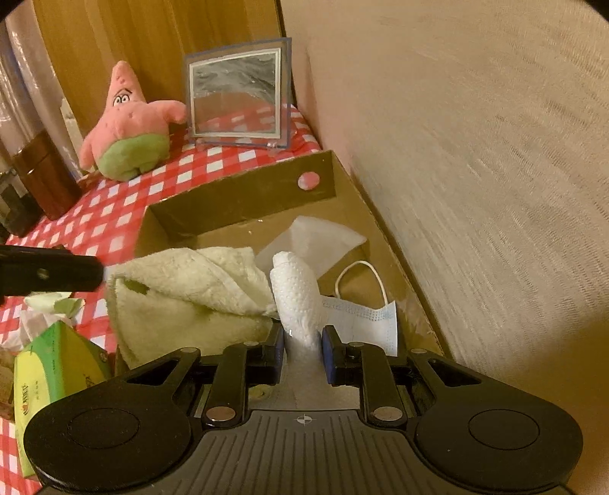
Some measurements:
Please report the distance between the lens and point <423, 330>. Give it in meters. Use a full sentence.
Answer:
In this image, the depth of point <423, 330> is roughly 0.163 meters.
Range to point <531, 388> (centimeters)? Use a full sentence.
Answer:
The camera sees point <531, 388> at a depth of 8.3 centimeters.
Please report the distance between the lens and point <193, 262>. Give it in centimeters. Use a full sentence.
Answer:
Looking through the camera, point <193, 262> is about 18.7 centimeters away.
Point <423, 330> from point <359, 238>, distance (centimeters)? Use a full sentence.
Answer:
Taking depth into account, point <423, 330> and point <359, 238> are 10.2 centimeters apart.
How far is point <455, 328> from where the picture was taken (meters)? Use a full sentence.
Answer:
Point <455, 328> is at a depth of 0.152 meters.
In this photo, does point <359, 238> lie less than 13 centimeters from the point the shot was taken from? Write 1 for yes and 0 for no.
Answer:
0
